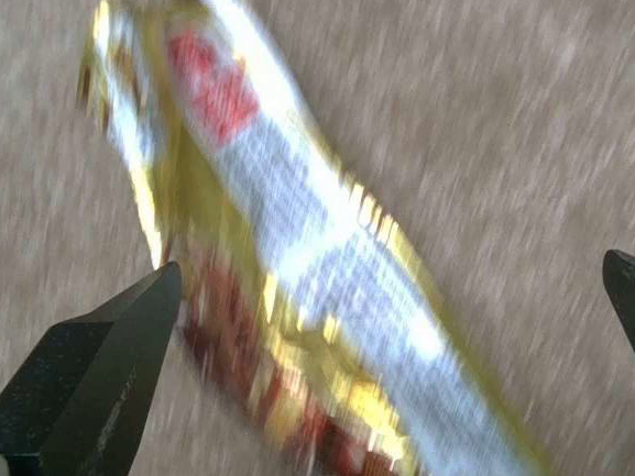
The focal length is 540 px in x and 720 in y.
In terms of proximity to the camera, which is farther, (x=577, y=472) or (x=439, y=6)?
(x=439, y=6)

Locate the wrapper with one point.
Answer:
(327,333)

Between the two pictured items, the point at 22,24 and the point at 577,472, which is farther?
the point at 22,24

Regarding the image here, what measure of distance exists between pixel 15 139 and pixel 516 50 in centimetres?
19.5

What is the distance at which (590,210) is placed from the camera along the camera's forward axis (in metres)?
0.188

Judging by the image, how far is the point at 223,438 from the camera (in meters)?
0.170

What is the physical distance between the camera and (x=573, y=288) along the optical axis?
180 mm

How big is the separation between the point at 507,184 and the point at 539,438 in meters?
0.069

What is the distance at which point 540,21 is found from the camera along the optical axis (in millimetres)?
213

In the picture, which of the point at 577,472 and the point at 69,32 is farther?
the point at 69,32

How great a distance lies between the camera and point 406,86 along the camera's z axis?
0.688 feet

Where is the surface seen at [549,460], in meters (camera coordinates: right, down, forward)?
(0.073, 0.053, 0.162)

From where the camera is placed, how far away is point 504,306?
179 millimetres

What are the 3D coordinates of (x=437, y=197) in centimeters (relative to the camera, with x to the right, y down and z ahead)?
(4.4, -1.1, 19.4)

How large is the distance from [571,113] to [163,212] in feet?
0.496

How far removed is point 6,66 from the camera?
219 mm

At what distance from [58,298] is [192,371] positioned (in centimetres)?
5.1

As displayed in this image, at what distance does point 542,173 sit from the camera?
7.64 inches
